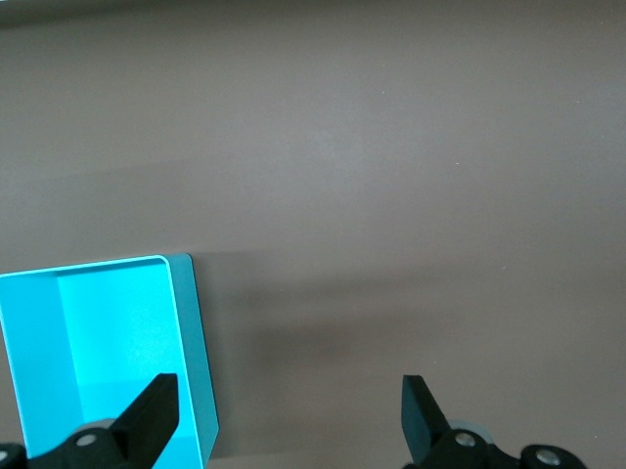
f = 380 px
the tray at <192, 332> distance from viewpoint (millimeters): 546
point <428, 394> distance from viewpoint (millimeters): 130
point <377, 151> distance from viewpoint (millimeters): 566
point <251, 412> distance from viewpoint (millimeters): 614
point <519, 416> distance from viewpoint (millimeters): 596
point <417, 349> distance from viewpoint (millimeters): 592
